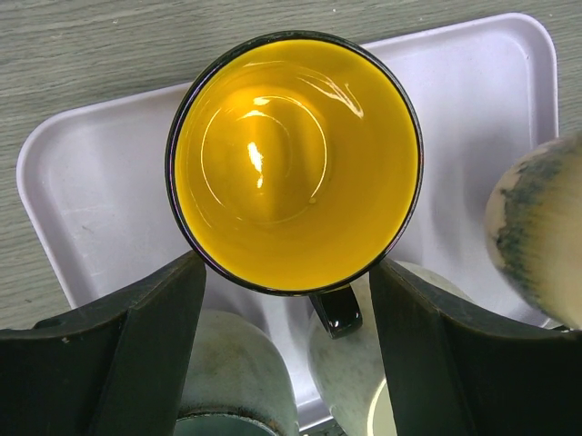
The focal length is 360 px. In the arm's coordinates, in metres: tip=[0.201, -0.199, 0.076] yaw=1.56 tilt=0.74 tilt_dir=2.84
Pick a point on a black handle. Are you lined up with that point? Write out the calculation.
Black handle: at (336, 306)
Going straight down, the gripper lands at: (285, 260)
Gap right in the picture ≈ 0.018 m
Gap up in the picture ≈ -0.018 m
Picture right, in the arm's axes = (cos(yaw), sin(yaw)) = (cos(1.56), sin(1.56)) = (0.011, 1.000)
Picture up, in the arm's axes = (-sin(yaw), cos(yaw)) = (-1.000, 0.011)
Move = gap right × picture right + gap up × picture up = 0.018 × (0.011, 1.000) + (-0.018) × (-1.000, 0.011) = (0.018, 0.018) m
New position = tip + move = (0.201, -0.199) + (0.018, 0.018) = (0.219, -0.181) m
Distance to move = √(0.018² + 0.018²) = 0.025 m
Lined up (within 0.02 m)? 0.025 ≥ 0.02, so no
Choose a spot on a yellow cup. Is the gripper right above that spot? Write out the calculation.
Yellow cup: at (294, 158)
Going straight down, the gripper lands at: (285, 260)
Gap right in the picture ≈ 0.013 m
Gap up in the picture ≈ 0.041 m
Picture right, in the arm's axes = (cos(yaw), sin(yaw)) = (cos(1.56), sin(1.56)) = (0.011, 1.000)
Picture up, in the arm's axes = (-sin(yaw), cos(yaw)) = (-1.000, 0.011)
Move = gap right × picture right + gap up × picture up = 0.013 × (0.011, 1.000) + 0.041 × (-1.000, 0.011) = (-0.041, 0.013) m
New position = tip + move = (0.201, -0.199) + (-0.041, 0.013) = (0.160, -0.186) m
Distance to move = √((-0.041)² + 0.013²) = 0.043 m
Lined up (within 0.02 m)? 0.043 ≥ 0.02, so no
